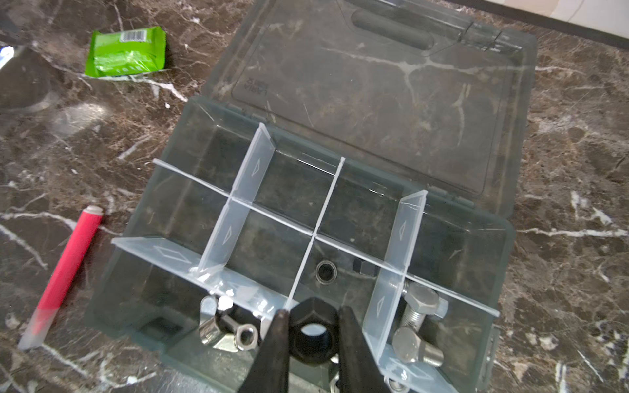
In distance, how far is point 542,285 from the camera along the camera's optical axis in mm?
214

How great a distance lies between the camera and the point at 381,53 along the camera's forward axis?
10.00 inches

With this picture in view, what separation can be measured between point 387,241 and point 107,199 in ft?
0.986

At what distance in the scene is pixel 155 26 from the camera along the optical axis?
0.253 metres

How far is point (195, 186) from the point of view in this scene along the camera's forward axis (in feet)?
0.769

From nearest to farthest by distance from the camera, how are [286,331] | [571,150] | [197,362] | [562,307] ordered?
[286,331] < [197,362] < [562,307] < [571,150]

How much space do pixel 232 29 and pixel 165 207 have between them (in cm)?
20.8

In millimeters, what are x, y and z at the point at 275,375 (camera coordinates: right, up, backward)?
(-11, -47, -61)

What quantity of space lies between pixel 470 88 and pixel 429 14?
9.2 centimetres

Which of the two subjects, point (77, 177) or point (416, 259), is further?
point (77, 177)

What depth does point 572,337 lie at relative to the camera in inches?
8.16

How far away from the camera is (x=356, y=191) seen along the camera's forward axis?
22.9 centimetres

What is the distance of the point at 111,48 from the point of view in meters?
0.240

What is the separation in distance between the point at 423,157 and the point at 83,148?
375 mm

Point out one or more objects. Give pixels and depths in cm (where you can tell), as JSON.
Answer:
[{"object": "grey organiser box", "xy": [501, 263], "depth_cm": 17.4}, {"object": "black hex nut", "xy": [311, 335]}]

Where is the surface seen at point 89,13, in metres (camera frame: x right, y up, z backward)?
(-0.278, 0.209, -0.273)

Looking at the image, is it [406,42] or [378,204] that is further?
[406,42]

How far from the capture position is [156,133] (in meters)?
0.248
